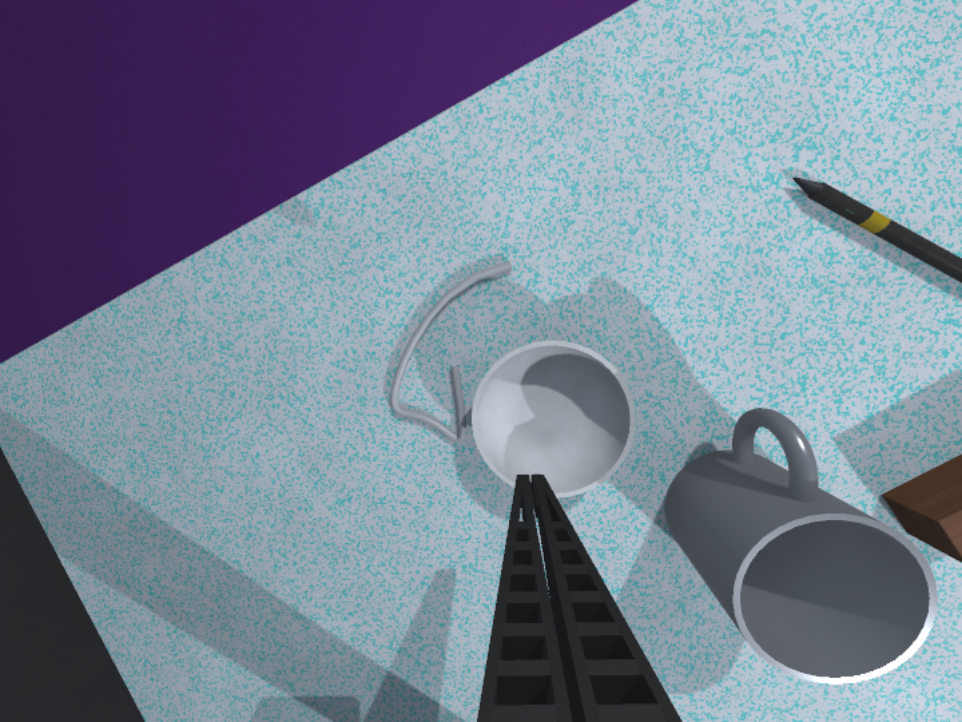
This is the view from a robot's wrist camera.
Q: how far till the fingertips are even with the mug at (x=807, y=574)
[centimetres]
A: 2.1 cm
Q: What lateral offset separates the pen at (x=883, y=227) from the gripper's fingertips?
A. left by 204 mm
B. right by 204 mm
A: B
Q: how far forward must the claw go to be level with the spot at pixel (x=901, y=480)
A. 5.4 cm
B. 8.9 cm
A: A
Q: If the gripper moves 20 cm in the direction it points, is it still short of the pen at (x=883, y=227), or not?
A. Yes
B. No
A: B
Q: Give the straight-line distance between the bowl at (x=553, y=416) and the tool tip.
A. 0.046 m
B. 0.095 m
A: B
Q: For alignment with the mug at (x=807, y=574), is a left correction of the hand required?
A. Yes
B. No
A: B
